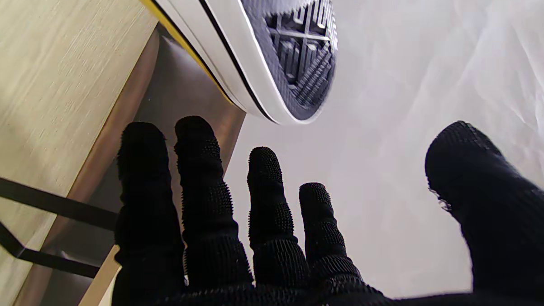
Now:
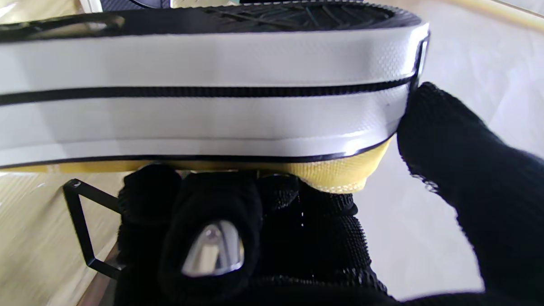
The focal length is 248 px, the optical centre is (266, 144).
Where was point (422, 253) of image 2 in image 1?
[396, 201]
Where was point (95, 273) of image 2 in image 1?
[35, 261]
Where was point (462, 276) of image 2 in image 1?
[433, 219]
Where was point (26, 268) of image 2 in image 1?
out of view
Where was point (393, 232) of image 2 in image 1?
[369, 183]
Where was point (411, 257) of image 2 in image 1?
[386, 206]
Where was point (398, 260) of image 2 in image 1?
[373, 210]
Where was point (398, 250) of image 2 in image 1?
[373, 200]
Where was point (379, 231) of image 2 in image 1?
[355, 182]
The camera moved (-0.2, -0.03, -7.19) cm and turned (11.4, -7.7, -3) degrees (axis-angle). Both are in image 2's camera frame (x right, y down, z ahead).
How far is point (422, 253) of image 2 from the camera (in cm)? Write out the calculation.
Same point in image 1: (396, 201)
Lens distortion: small
Corrected for the turn = (396, 201) rotated by (-11.4, 7.7, 3) degrees = (449, 273)
Shift in x = 449 - 422 = 27 px
Pixels from centre = 449 - 266 = 183 px
Depth = (focal length * move right - pixels from centre * move ahead) / shift = (248 * (-0.2) - 183 * (-7.19)) / 27 = (-49.6 - (-1315.77)) / 27 = 1266.17 / 27 = 46.9 cm
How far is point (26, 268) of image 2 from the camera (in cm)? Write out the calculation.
Same point in image 1: out of view, so can't triangulate
Depth ~ 28.5 cm
